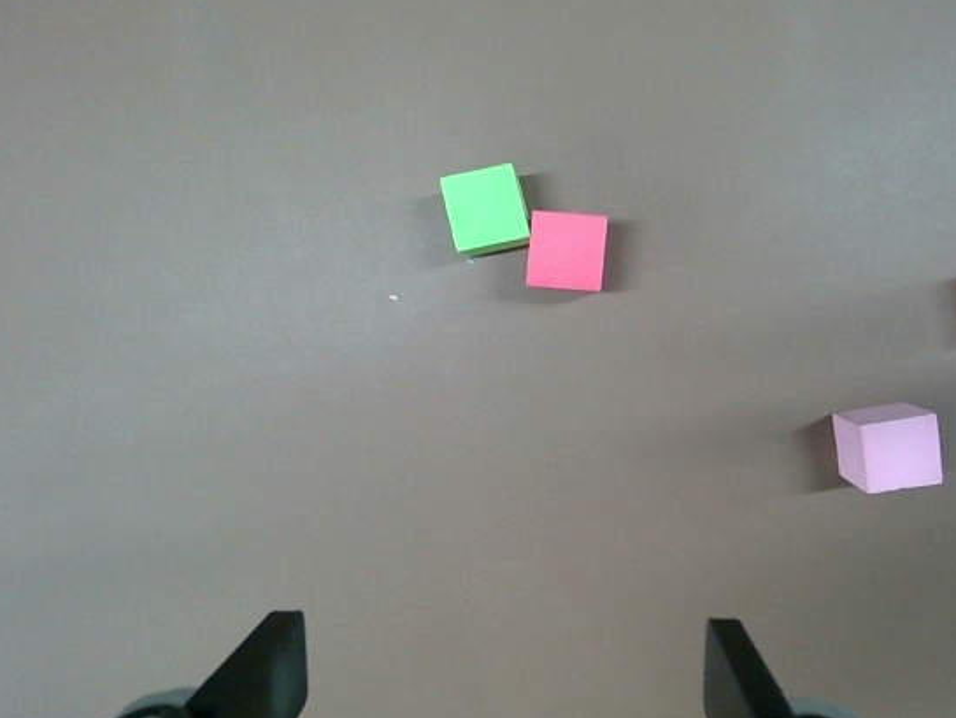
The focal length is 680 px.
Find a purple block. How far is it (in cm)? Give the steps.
Pixel: (888, 445)
Edge pixels: (883, 406), (894, 488)
Span in the image = √((894 - 883)² + (488 - 406)²) = 83 px
Physical span ≈ 7.1 cm
Depth = focal length · physical span / span in the image = 680 · 7.1 / 83 = 58.2 cm
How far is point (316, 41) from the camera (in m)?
0.58
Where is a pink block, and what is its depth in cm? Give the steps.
Pixel: (569, 239)
Edge pixels: (528, 248), (603, 254)
Span in the image = √((603 - 528)² + (254 - 248)²) = 75 px
Physical span ≈ 6.1 cm
Depth = focal length · physical span / span in the image = 680 · 6.1 / 75 = 55.3 cm
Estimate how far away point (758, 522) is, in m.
0.63
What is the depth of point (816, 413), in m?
0.61
